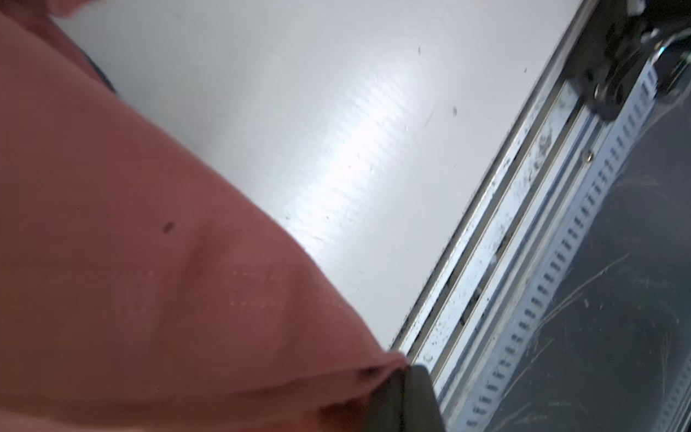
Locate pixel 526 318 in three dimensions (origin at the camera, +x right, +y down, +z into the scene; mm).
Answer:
(154, 81, 300)

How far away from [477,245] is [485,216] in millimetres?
21

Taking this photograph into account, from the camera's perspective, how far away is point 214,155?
0.187 m

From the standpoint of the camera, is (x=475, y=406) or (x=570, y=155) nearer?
(x=570, y=155)

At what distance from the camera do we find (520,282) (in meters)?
0.285

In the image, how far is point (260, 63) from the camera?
0.592ft

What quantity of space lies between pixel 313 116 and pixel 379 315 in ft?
0.426

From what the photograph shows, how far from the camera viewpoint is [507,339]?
0.298 m

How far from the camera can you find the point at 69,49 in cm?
15.5

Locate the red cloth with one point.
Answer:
[48, 220]

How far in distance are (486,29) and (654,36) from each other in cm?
14.6

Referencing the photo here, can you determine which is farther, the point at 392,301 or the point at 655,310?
the point at 655,310

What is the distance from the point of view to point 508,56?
225mm

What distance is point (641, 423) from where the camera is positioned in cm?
43.9

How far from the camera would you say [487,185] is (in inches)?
9.85

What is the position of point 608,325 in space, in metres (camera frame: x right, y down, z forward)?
(0.270, 0.105, 0.350)

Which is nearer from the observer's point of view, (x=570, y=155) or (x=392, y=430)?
(x=392, y=430)

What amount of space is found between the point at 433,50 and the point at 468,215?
11.0 centimetres
